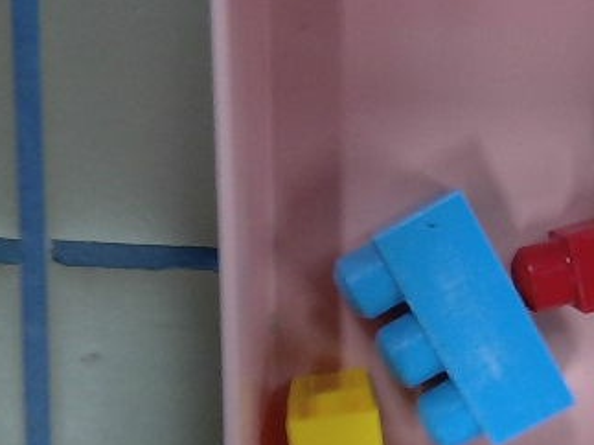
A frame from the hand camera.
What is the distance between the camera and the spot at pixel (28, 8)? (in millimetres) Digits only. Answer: 340
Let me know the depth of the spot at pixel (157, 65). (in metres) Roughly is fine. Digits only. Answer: 0.34
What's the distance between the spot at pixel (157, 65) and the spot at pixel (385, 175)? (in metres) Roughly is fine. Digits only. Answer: 0.10
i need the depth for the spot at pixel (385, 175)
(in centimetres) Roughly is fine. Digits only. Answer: 34
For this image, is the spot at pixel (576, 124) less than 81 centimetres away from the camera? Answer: yes
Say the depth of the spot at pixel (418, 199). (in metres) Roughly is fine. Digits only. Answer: 0.34
